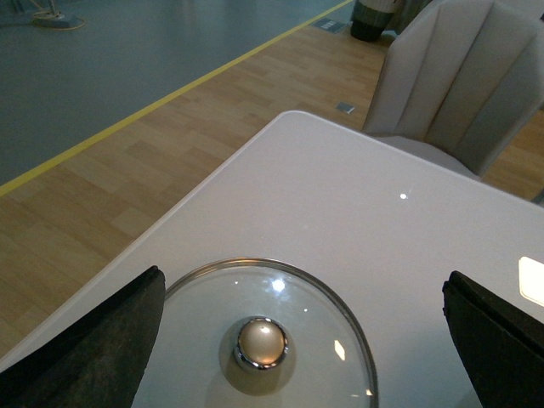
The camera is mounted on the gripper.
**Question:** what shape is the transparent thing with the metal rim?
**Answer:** round, slightly domed

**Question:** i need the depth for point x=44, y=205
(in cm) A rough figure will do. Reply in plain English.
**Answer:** Somewhere near 141 centimetres.

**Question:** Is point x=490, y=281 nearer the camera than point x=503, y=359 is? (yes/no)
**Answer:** No

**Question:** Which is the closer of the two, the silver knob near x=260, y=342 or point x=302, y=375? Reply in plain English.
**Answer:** The silver knob near x=260, y=342 is the nearer one.

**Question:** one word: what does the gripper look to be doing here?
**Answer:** grasping

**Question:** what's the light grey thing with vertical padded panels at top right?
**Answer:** an upholstered chair

